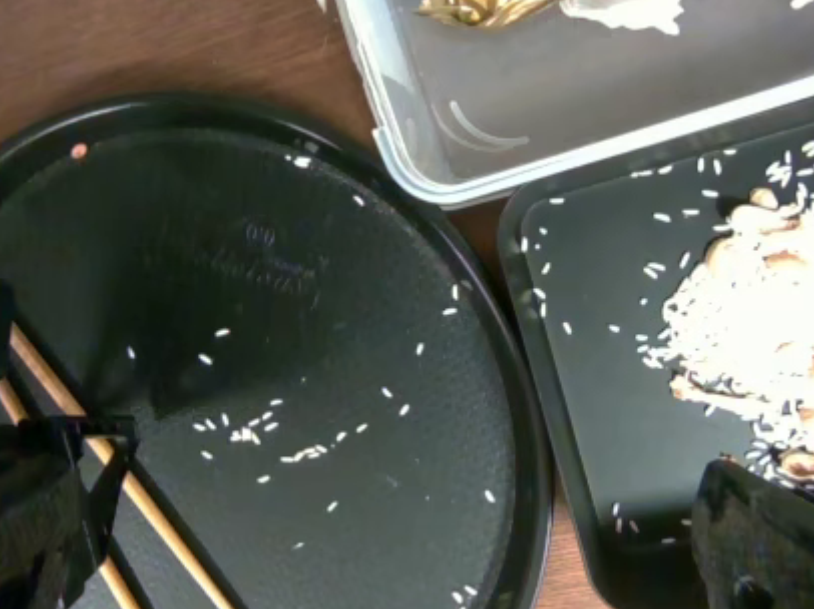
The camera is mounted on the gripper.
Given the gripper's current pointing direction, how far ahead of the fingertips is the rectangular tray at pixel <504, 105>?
Roughly 22.1 cm.
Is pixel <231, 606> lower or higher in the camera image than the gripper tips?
Lower.
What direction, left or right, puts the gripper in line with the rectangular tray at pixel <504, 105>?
right
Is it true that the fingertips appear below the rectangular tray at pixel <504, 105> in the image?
Yes.
